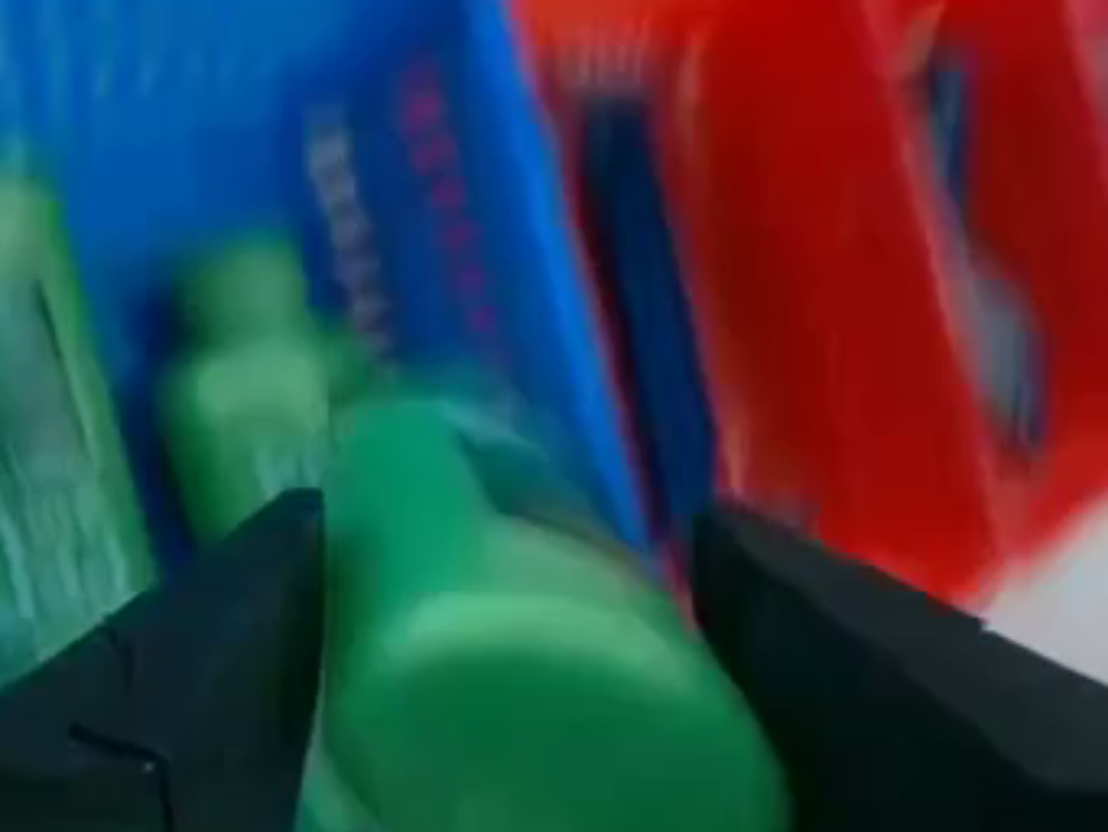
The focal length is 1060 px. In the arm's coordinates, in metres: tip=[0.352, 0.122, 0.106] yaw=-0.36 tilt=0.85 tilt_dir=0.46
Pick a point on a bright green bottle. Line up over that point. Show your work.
Bright green bottle: at (485, 622)
Going straight down, the gripper lands at: (133, 565)
Error right in the picture ≈ -0.025 m (as if seen from straight overhead; perspective puts the point's pixel right of the landing spot)
Error up in the picture ≈ -0.008 m
Picture right, in the arm's axes = (cos(yaw), sin(yaw)) = (cos(-0.36), sin(-0.36)) = (0.936, -0.352)
Picture up, in the arm's axes = (-sin(yaw), cos(yaw)) = (0.352, 0.936)
Move = error right × picture right + error up × picture up = -0.025 × (0.936, -0.352) + (-0.008) × (0.352, 0.936) = (-0.026, 0.001) m
New position = tip + move = (0.352, 0.122) + (-0.026, 0.001) = (0.326, 0.123) m
Length of the move = √((-0.026)² + 0.001²) = 0.026 m
Lined up to begin with (within 0.02 m)? 0.026 ≥ 0.02, so no
